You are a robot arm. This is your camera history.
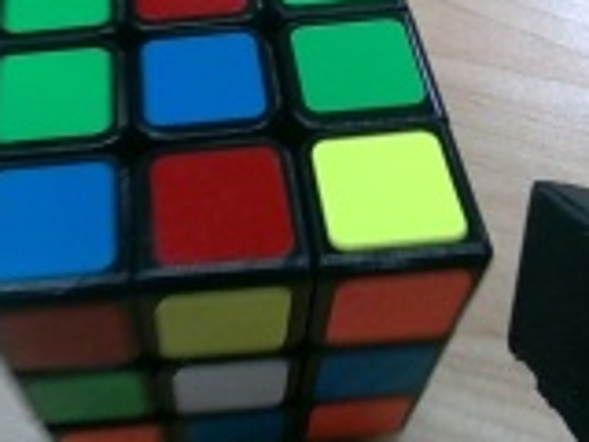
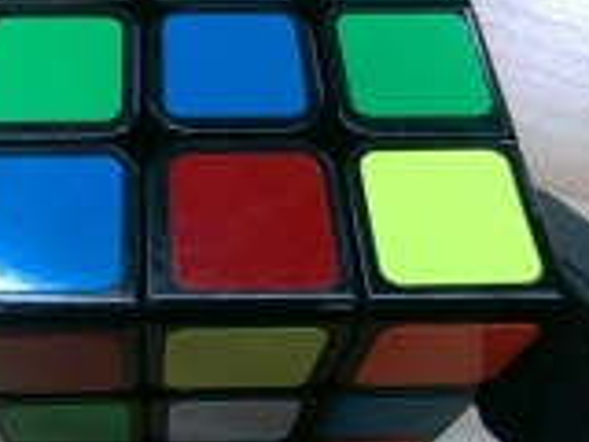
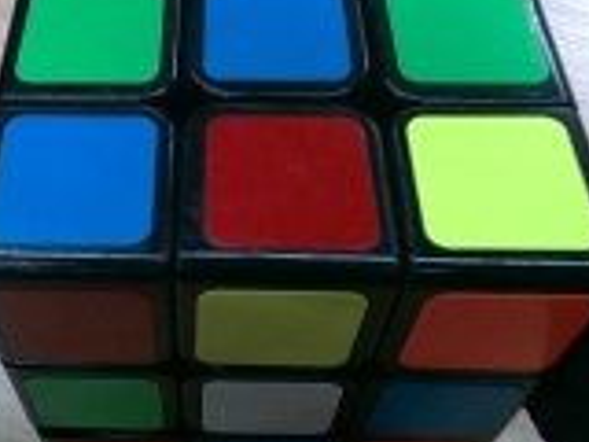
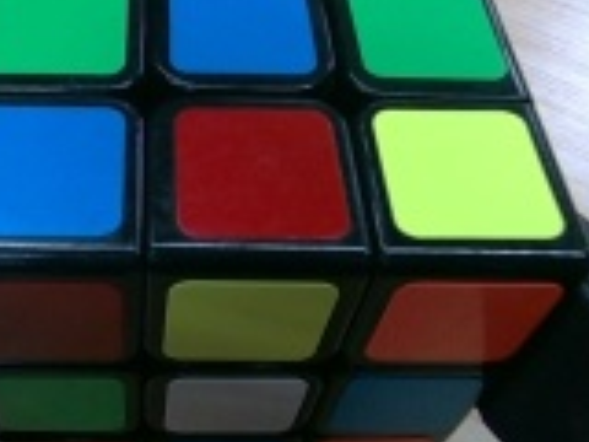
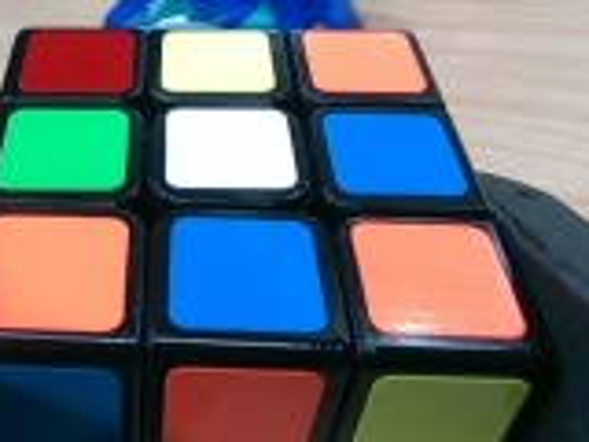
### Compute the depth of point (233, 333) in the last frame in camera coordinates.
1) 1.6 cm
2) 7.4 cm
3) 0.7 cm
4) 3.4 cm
2

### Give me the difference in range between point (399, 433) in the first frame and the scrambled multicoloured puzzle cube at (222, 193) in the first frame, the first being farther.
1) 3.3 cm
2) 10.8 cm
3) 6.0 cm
3

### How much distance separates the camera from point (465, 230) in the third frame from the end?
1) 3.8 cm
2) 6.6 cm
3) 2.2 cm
2

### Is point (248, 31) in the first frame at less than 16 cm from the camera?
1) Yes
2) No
1

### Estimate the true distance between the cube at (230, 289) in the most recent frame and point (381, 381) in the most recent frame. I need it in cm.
1.7 cm.

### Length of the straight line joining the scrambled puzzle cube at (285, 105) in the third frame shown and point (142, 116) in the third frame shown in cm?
1.3 cm.

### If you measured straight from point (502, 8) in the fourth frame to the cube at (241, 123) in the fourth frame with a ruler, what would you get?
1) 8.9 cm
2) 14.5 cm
2

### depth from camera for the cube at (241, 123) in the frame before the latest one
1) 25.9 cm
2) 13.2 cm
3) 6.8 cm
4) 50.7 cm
3

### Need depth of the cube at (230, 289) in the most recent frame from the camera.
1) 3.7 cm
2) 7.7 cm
2

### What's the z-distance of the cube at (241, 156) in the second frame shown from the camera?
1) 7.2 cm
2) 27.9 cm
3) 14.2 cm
1

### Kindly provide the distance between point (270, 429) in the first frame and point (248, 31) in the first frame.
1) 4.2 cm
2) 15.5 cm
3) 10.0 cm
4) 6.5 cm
4

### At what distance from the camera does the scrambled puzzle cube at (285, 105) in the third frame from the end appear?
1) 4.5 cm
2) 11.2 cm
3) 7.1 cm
3

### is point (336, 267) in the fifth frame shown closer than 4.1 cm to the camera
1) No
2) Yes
1

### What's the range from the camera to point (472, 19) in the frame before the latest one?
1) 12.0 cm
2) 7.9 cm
2

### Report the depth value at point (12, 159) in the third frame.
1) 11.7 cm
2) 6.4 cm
2

